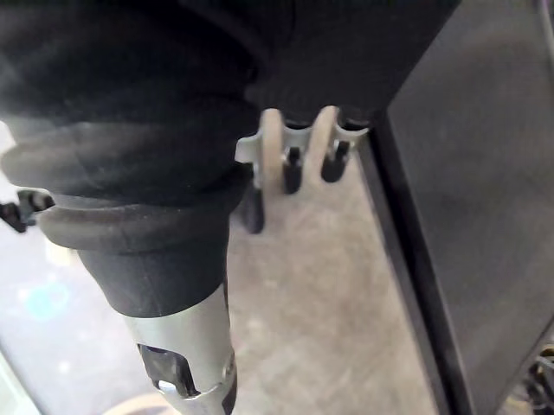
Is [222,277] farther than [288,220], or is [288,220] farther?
[288,220]

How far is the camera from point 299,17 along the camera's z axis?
0.154ft

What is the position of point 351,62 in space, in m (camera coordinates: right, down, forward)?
(0.019, -0.037, 0.062)

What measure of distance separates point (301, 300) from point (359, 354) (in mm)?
80

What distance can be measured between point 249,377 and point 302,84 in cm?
20.1

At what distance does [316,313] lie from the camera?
21.3cm

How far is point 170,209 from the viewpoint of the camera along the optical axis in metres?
0.056

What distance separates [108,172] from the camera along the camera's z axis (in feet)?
0.153

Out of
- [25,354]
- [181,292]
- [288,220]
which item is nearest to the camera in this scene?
[181,292]

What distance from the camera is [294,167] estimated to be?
0.176 metres

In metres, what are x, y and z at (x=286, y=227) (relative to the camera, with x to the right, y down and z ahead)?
(0.012, 0.007, 0.199)

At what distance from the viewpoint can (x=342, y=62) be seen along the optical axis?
0.061m

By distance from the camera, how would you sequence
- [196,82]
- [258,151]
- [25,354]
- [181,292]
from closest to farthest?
[196,82], [181,292], [258,151], [25,354]

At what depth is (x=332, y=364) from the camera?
0.719 feet

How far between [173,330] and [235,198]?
4.1 cm

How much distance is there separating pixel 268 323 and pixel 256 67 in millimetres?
183

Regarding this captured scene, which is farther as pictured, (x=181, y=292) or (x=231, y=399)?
(x=231, y=399)

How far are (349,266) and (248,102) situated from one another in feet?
0.633

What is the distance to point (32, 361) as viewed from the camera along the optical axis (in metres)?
0.480

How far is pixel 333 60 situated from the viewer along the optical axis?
0.060 meters

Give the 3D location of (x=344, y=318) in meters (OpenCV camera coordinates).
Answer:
(0.062, 0.085, 0.222)

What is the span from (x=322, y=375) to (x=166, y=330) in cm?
18.9

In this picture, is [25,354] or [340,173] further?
[25,354]
